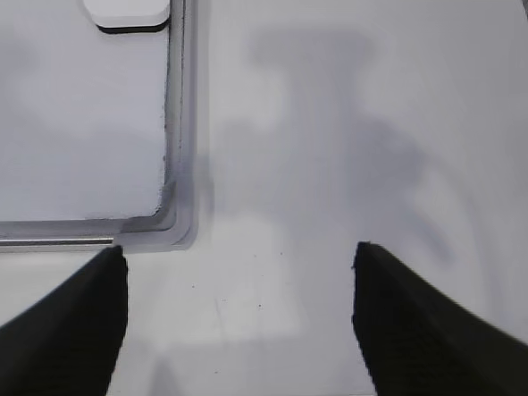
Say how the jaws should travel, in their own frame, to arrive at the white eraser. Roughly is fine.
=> left by 87 mm, up by 56 mm, forward by 253 mm
